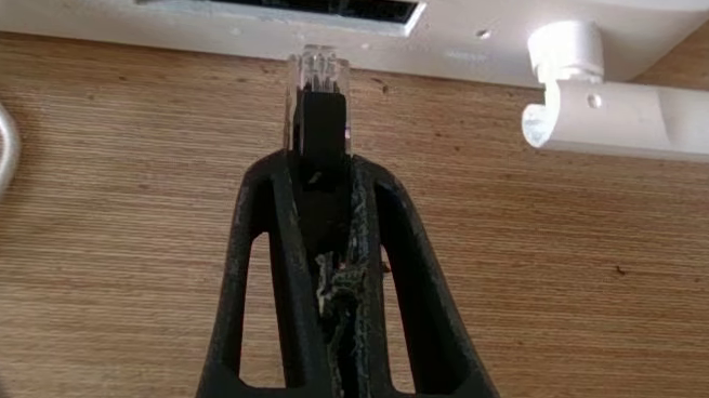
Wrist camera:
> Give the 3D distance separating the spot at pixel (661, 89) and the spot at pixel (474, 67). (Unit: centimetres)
about 3.9 centimetres
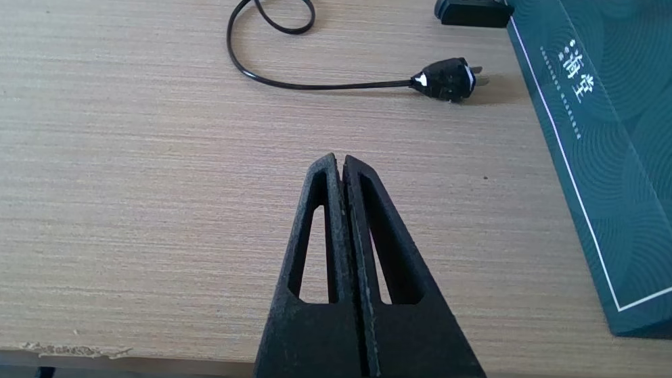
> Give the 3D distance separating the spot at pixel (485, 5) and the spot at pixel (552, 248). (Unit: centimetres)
about 23.4 centimetres
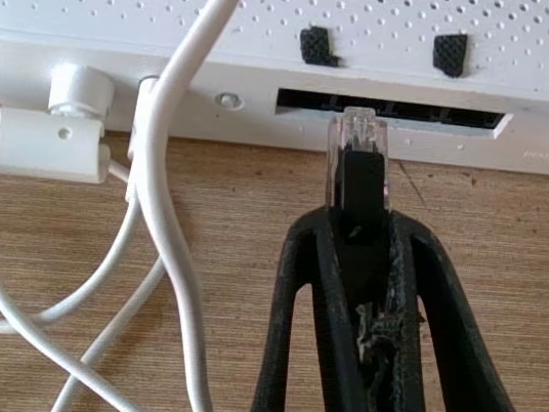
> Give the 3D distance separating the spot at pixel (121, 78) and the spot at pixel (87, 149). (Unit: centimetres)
about 2.1 centimetres
